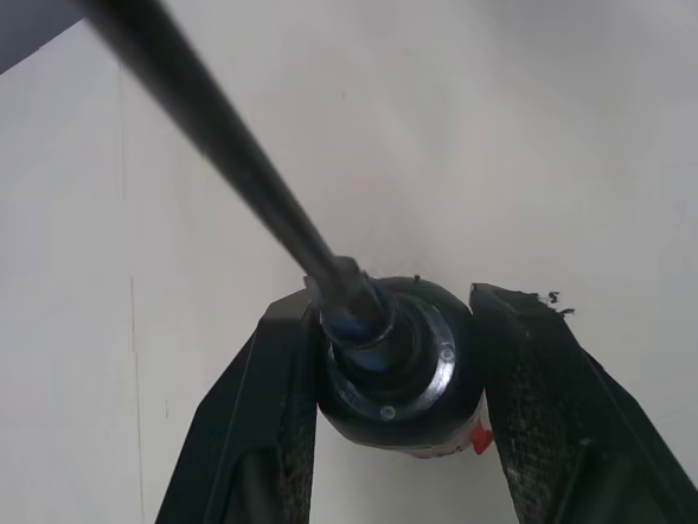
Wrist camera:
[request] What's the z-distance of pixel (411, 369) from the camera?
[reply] 7.5 centimeters.
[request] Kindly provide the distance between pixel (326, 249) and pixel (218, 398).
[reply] 2.6 centimeters.
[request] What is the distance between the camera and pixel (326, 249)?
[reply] 6.1 centimeters.
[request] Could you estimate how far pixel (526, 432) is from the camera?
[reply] 6.8 centimeters.
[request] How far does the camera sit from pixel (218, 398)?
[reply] 6.5 centimeters.
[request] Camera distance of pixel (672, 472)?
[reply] 5.8 centimeters.
